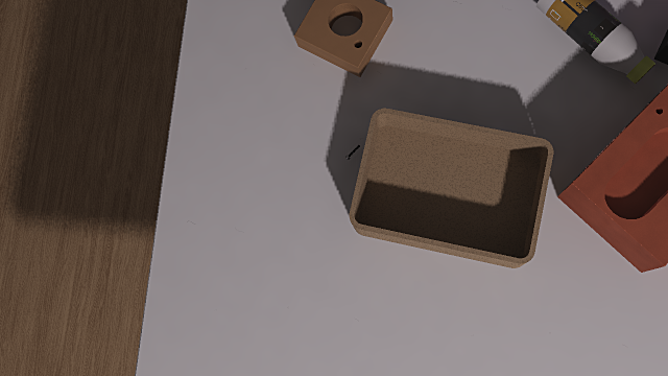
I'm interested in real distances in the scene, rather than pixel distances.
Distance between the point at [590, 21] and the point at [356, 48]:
25.8 centimetres
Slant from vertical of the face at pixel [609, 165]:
90 degrees
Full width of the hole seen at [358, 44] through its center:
0.9 centimetres
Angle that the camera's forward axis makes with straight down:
12 degrees
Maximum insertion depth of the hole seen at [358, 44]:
1.6 centimetres
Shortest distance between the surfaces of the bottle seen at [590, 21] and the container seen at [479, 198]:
11.8 centimetres
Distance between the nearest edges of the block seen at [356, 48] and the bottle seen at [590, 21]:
16.3 centimetres
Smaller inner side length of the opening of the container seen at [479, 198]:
12.4 centimetres
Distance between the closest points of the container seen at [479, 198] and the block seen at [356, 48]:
6.1 centimetres
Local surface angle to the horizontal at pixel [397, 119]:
89 degrees
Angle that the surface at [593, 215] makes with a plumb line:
0 degrees
